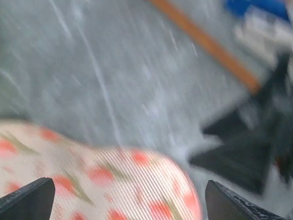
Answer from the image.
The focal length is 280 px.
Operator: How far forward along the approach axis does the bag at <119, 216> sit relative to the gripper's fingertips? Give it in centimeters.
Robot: 6.7
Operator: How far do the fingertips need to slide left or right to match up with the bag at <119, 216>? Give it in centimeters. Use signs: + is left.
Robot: 1.9
